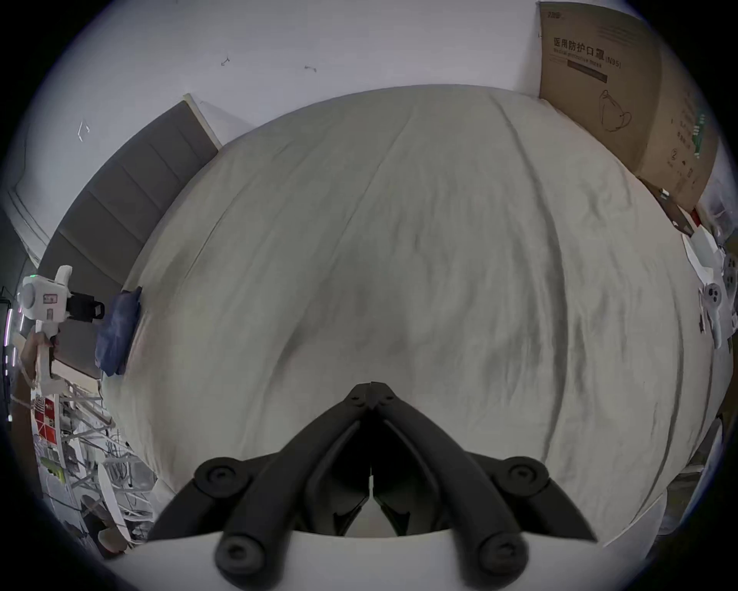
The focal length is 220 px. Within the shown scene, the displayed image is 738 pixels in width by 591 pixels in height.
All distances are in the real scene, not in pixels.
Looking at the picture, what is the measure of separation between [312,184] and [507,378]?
0.326m

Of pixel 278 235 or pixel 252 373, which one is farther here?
pixel 278 235

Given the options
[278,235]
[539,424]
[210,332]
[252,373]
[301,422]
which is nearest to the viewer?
[539,424]

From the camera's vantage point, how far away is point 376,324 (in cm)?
16.9

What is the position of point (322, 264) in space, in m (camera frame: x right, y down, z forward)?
(-0.045, -0.030, 0.209)

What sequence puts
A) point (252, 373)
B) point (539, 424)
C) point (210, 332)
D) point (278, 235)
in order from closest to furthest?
point (539, 424), point (252, 373), point (210, 332), point (278, 235)

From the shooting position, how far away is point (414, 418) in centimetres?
7.1

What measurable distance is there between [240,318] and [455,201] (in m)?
0.260

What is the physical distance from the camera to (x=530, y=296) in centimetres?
14.9

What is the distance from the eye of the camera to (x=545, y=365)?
0.402 feet

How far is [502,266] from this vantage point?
166 mm

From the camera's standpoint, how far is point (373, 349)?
0.160 meters

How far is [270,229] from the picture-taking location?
0.258 metres

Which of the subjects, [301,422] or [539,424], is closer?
[539,424]

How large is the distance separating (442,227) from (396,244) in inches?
1.92

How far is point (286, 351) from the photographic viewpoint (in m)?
0.175

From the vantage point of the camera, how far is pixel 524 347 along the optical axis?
133 millimetres

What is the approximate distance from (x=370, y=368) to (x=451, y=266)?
10.7 cm

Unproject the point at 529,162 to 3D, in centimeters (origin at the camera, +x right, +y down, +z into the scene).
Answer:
(23.7, -19.7, 22.6)

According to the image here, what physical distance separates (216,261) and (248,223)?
0.073 metres

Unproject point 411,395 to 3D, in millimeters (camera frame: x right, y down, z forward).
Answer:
(29, 68, 139)

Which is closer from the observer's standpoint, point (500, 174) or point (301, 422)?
point (301, 422)
